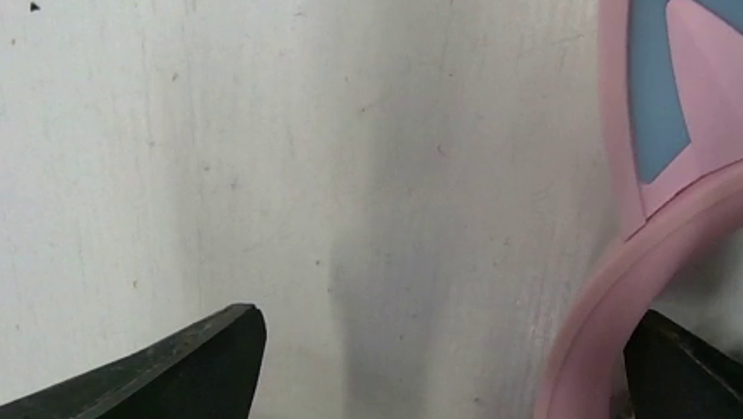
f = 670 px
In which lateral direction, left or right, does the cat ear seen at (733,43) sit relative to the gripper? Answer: right
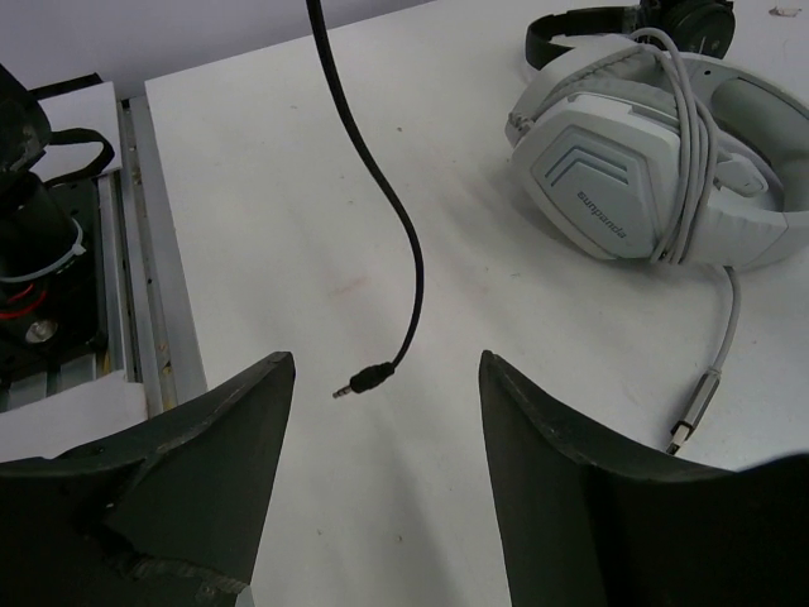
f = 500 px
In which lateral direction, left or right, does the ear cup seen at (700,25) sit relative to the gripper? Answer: right
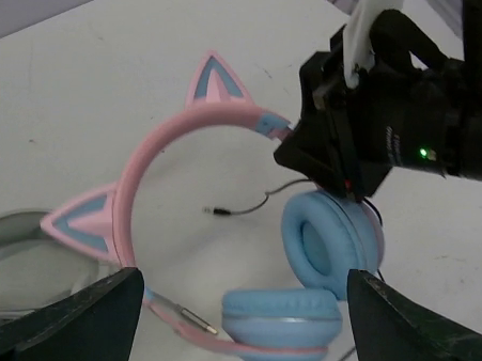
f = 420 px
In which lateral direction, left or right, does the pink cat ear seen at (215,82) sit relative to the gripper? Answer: left
